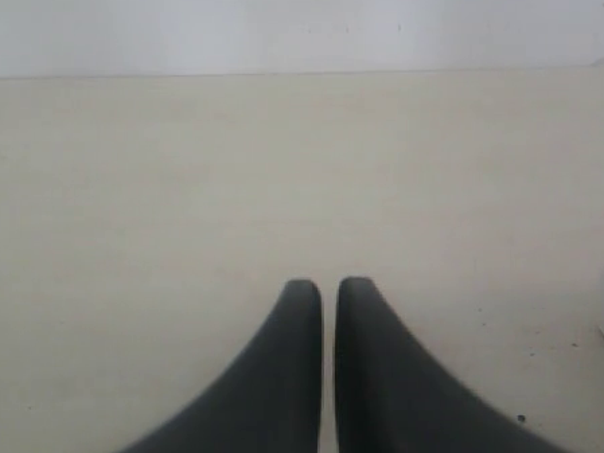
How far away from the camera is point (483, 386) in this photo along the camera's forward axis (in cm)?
31.2

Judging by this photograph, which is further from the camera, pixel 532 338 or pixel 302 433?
pixel 532 338

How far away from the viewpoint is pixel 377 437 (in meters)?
0.069

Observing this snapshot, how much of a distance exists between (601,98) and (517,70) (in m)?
0.095

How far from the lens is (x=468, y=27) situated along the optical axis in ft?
2.072

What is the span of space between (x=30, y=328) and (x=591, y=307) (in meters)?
0.299

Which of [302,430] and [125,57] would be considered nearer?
[302,430]

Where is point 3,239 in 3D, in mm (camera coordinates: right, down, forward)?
(-190, 8, 437)

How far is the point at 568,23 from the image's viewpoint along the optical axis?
63.0 centimetres

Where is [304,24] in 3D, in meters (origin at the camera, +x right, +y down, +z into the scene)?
(0.002, -0.195, 0.627)

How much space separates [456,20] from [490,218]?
0.282m

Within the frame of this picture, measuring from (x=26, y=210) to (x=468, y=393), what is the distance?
0.439m

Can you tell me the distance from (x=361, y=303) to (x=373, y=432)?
0.037 metres

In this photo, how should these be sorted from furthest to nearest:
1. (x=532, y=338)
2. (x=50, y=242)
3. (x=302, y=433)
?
(x=50, y=242)
(x=532, y=338)
(x=302, y=433)

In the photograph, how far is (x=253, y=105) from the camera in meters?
0.591

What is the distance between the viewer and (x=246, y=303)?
1.236 feet

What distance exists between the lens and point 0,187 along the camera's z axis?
48.9cm

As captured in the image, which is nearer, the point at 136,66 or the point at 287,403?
the point at 287,403

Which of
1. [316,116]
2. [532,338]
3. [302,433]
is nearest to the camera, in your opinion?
[302,433]

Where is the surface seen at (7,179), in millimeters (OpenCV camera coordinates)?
(-216, -35, 498)

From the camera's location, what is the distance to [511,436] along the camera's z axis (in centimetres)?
6.9

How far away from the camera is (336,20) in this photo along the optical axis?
625mm

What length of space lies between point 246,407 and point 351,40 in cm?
60.0
